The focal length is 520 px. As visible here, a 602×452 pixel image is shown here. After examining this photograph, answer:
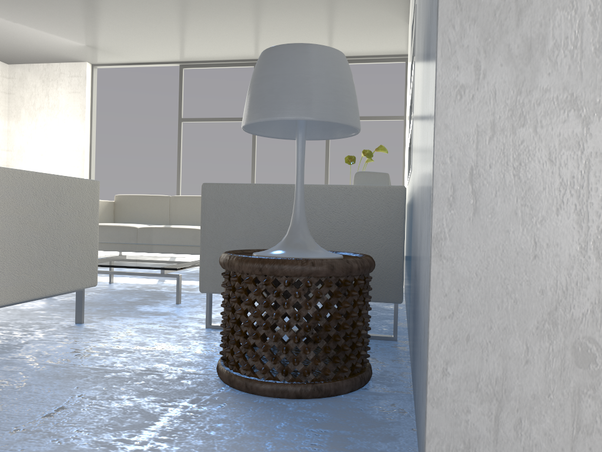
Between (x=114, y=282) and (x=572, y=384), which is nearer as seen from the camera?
(x=572, y=384)

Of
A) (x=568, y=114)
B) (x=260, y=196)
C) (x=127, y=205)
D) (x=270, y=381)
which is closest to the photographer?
(x=568, y=114)

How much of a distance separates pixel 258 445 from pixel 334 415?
9.3 inches

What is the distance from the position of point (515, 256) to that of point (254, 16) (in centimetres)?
501

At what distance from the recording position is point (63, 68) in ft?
23.1

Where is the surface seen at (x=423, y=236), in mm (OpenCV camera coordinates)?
(252, 22, 1074)

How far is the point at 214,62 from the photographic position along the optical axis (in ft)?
22.2

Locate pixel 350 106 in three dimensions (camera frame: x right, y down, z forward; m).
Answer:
(0.14, -0.33, 1.43)

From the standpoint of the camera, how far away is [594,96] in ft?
2.61

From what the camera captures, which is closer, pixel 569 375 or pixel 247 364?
pixel 569 375

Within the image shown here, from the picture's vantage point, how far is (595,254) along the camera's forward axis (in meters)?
0.80

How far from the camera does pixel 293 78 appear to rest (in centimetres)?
137

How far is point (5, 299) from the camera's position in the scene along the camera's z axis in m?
1.65

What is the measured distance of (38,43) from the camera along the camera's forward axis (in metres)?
6.28

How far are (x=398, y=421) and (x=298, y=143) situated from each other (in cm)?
79

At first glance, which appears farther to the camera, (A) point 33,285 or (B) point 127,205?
(B) point 127,205

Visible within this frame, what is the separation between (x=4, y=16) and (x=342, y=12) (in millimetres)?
3513

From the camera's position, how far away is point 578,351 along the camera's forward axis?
801 millimetres

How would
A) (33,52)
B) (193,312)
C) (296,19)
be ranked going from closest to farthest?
(193,312) < (296,19) < (33,52)

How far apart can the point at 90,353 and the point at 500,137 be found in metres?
1.44

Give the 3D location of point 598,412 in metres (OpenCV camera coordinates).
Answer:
(0.45, 0.28, 0.80)

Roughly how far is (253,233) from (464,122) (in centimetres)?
130

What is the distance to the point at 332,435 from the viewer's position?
1.10m
